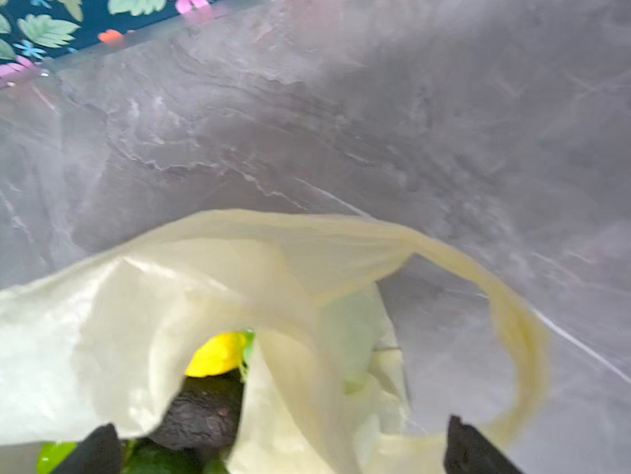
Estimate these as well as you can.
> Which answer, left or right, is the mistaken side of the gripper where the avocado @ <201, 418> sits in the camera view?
Right
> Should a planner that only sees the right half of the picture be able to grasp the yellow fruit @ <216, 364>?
No
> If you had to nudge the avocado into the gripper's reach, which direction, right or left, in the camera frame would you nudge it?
Right
